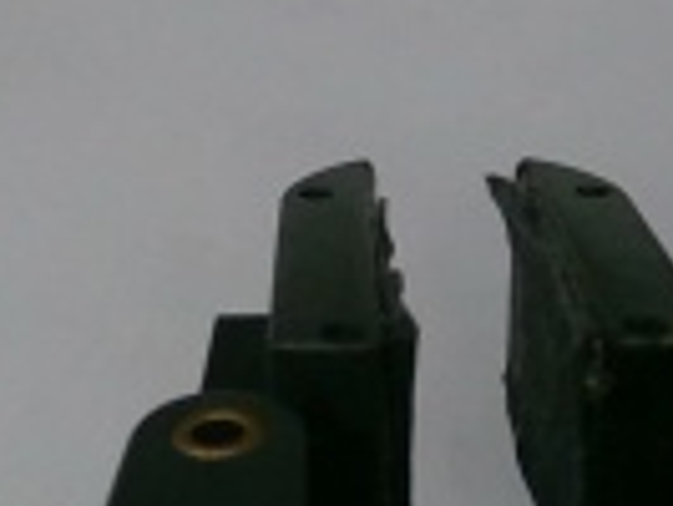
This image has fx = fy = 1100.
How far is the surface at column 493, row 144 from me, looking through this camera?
7.2 inches.
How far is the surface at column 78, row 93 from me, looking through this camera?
8.0 inches.
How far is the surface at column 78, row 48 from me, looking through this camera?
8.2 inches.
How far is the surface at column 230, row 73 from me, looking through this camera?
7.8 inches.
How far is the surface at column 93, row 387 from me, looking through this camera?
6.8 inches.
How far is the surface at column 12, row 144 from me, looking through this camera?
7.9 inches.
